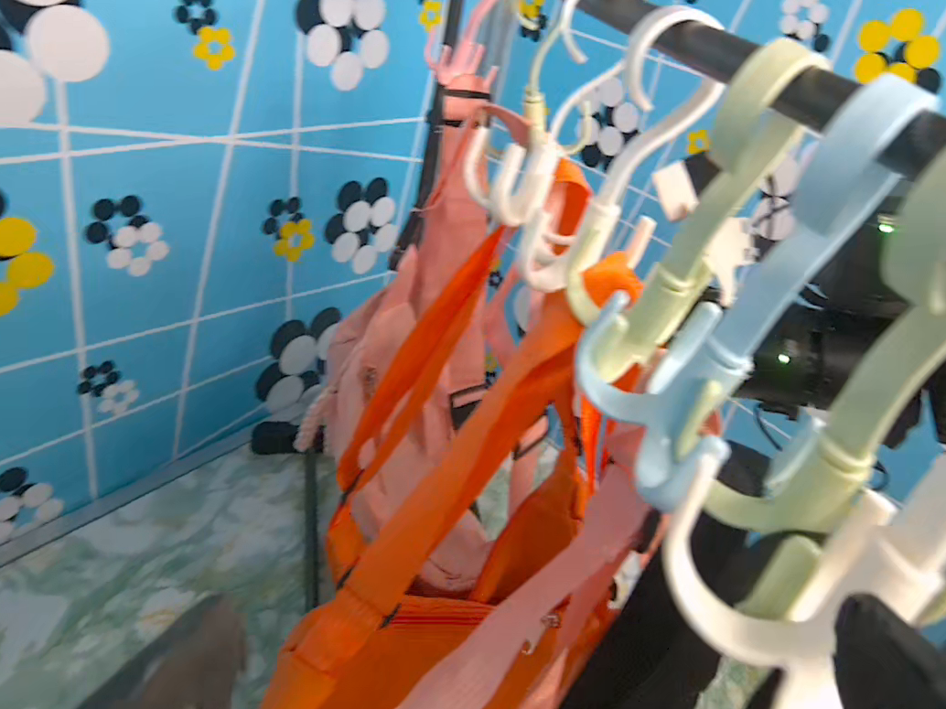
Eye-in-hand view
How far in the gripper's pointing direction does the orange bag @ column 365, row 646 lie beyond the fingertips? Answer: approx. 0.142m
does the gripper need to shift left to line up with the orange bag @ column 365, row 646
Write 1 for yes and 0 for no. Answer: 1
